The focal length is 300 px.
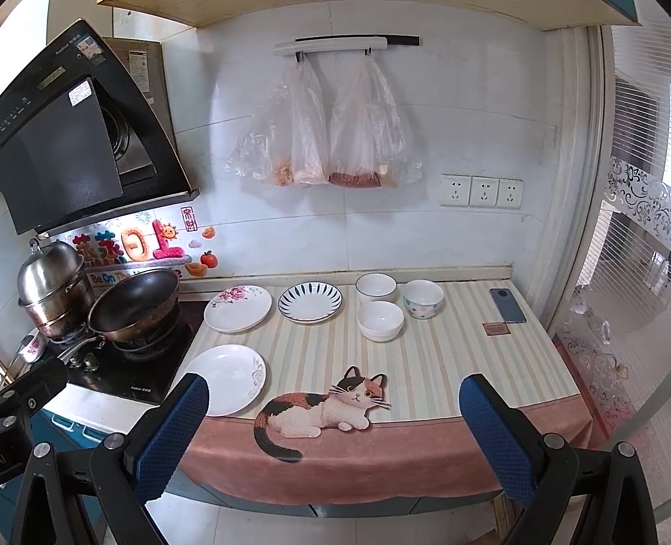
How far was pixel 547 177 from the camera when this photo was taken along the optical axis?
0.72m

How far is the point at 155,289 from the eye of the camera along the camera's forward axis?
2.659 feet

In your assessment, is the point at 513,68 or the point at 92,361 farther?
the point at 92,361

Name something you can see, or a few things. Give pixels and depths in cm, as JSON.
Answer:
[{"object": "grey flower", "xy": [227, 379], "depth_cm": 65.8}, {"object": "pink-flowered plate", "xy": [237, 308], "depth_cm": 89.0}, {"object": "phone", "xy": [508, 305], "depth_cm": 81.1}, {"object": "blue-striped plate", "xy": [310, 302], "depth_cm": 89.4}, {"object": "plain white bowl", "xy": [380, 320], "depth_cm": 76.9}, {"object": "small card", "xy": [496, 329], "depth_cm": 73.7}]

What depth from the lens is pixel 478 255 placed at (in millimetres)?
902

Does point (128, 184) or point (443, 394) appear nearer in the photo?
point (443, 394)

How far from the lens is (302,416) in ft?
1.87

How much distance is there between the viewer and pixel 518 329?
0.73 meters

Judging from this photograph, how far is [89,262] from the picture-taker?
3.064ft

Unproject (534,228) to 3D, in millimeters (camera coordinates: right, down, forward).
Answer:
(638, -150, 811)

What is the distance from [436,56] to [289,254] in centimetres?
71.1

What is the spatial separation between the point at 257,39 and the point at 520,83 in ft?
2.29

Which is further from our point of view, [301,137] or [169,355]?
[169,355]

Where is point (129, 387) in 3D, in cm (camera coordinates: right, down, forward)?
(-54.7, 29.6, 61.6)

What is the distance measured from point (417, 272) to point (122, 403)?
0.94 meters

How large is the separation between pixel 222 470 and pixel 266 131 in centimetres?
77.1

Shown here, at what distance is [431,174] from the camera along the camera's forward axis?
76.8 centimetres

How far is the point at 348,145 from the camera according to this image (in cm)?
66.3
